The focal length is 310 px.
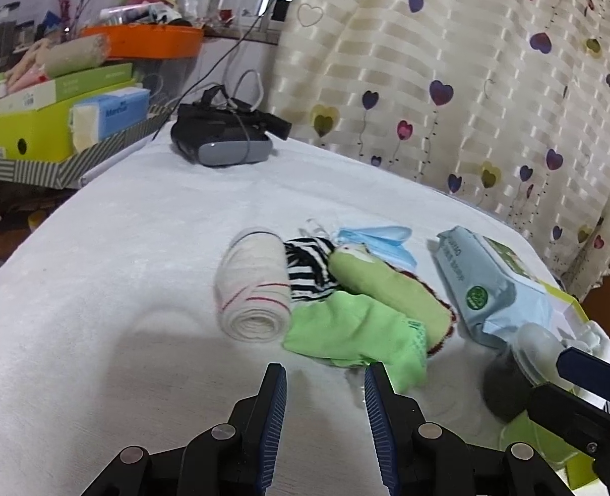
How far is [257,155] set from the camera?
43.5cm

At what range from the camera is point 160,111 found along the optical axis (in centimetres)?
51.5

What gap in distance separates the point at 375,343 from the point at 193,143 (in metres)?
0.34

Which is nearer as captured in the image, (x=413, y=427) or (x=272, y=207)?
(x=413, y=427)

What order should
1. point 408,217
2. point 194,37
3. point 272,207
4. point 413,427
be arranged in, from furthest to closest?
point 194,37 > point 408,217 > point 272,207 > point 413,427

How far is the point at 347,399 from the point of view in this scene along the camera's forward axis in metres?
0.18

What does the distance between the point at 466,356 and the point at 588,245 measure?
100.7cm

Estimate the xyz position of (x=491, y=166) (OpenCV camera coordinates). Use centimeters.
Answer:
(49.7, -23.8, 71.7)

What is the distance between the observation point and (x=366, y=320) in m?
0.20

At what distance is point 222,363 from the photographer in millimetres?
178

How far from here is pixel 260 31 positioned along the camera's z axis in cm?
64.6

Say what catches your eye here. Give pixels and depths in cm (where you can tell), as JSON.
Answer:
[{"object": "white bandage roll", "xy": [254, 292], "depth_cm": 18.0}, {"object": "white-covered table", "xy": [123, 262], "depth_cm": 22.4}, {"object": "olive rolled cloth", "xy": [395, 297], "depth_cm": 22.0}, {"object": "curtain", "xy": [501, 75], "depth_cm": 55.0}, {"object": "cluttered shelf", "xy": [57, 120]}, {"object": "bright green sock", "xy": [360, 332], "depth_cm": 18.6}]

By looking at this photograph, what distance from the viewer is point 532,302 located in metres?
0.23

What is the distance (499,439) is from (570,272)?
1.07 m

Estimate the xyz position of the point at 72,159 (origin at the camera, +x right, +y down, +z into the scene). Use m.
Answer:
(-0.297, -0.125, 0.306)

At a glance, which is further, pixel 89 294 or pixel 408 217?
pixel 408 217

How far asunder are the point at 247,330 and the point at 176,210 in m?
0.17

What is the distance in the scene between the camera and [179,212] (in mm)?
298
